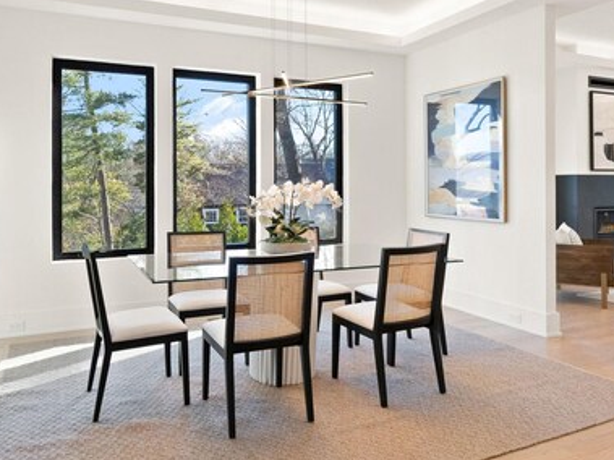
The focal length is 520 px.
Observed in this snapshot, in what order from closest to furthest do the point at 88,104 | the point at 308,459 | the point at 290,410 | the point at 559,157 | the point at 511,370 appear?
the point at 308,459, the point at 290,410, the point at 511,370, the point at 88,104, the point at 559,157

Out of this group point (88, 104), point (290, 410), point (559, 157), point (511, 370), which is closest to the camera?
point (290, 410)

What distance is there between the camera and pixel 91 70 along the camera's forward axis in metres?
4.37

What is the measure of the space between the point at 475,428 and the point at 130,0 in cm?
390

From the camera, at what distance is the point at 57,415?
2.79 metres

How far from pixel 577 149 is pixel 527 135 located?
2.79m

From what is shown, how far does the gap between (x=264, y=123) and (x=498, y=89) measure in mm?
2175

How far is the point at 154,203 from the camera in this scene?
15.1 feet

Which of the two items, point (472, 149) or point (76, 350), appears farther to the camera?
point (472, 149)

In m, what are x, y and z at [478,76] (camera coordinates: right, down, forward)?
(1.61, -1.45, 4.89)

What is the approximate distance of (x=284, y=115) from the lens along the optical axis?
5268mm

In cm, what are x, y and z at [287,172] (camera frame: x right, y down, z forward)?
(-21, -61, 535)

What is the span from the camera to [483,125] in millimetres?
4846

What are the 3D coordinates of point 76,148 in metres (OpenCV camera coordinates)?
(-2.01, -0.72, 4.35)

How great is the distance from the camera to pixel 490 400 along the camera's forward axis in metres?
3.11

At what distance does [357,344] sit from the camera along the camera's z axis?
4093 mm

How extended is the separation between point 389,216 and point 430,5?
2.24 m

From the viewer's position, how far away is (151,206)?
4643 millimetres

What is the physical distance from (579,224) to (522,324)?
9.05 ft

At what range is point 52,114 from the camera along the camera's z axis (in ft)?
13.8

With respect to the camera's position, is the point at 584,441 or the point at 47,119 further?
the point at 47,119

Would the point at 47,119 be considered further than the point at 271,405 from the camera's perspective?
Yes

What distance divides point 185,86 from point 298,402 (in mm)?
3130
